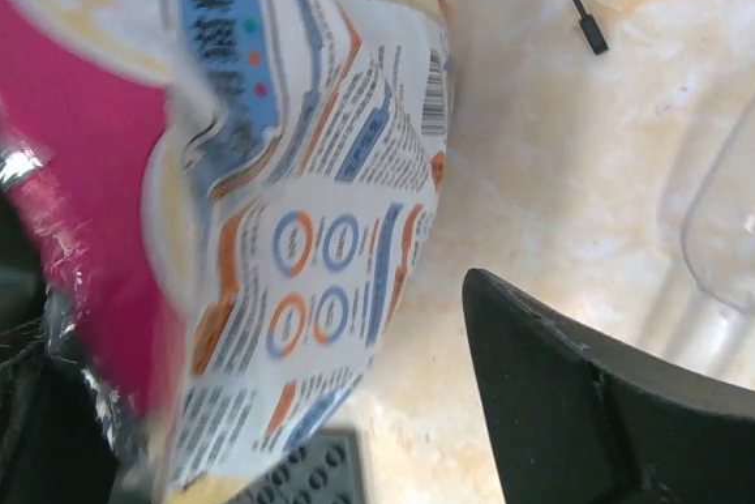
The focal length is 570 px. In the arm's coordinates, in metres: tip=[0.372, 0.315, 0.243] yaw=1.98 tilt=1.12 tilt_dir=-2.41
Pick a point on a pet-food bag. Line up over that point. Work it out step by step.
Pet-food bag: pixel (108, 17)
Spot straight below the gripper: (307, 278)
Error right in the image: about 0.004 m
Error up in the image: about 0.044 m
Image right, in the arm's axes = (cos(yaw), sin(yaw)) = (cos(1.98), sin(1.98)) = (-0.398, 0.917)
Image up, in the arm's axes = (-sin(yaw), cos(yaw)) = (-0.917, -0.398)
Move = error right * image right + error up * image up = 0.004 * (-0.398, 0.917) + 0.044 * (-0.917, -0.398) = (-0.042, -0.014) m
Goal = tip + move = (0.372, 0.315) + (-0.042, -0.014) = (0.330, 0.301) m
Distance to move = sqrt((-0.042)^2 + (-0.014)^2) = 0.044 m
Lined up before the move (within 0.02 m)? 0.044 >= 0.02, so no
